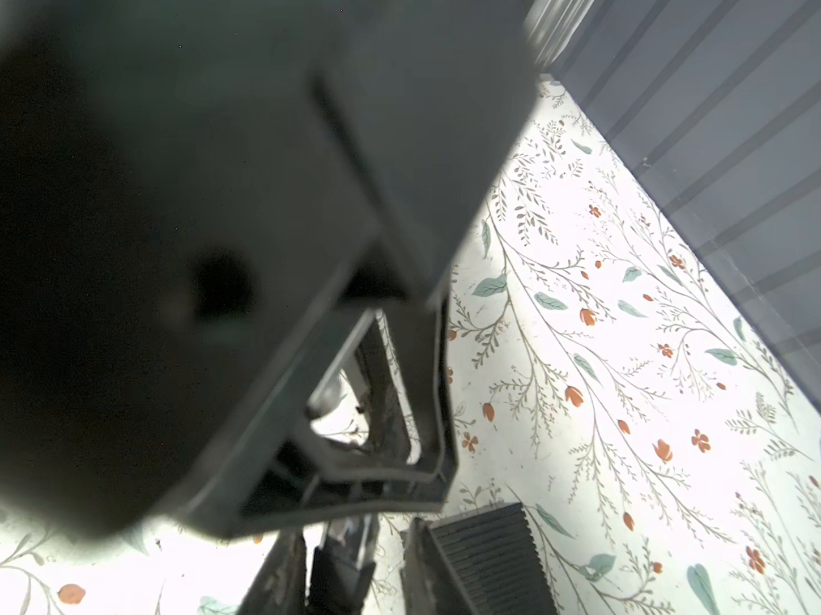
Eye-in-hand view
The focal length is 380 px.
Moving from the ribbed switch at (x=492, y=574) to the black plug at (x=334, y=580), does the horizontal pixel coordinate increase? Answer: no
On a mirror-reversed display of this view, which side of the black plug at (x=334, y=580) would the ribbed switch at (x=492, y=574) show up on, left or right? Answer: left
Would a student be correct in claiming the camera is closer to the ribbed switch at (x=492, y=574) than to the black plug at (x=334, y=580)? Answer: no
